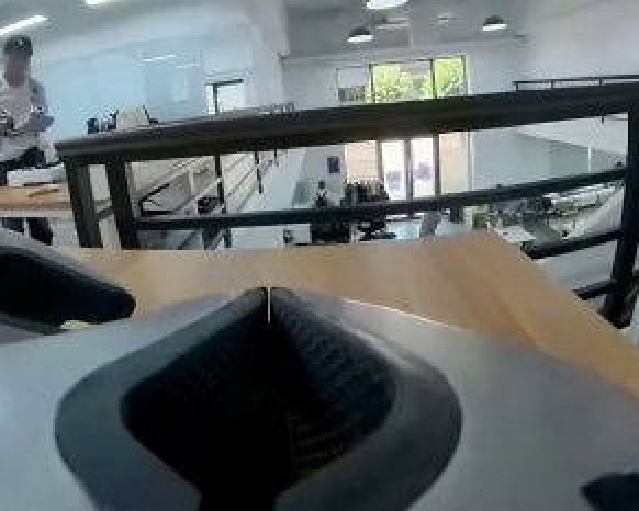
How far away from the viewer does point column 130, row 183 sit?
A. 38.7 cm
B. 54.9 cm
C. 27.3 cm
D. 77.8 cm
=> D
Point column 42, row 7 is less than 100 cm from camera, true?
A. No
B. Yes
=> A
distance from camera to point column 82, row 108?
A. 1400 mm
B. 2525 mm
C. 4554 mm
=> C
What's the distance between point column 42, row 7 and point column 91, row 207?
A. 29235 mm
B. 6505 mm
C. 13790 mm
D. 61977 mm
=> B
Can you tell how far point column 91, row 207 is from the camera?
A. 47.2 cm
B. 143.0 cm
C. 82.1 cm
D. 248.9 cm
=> C
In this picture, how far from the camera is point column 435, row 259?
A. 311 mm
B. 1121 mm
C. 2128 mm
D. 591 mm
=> D
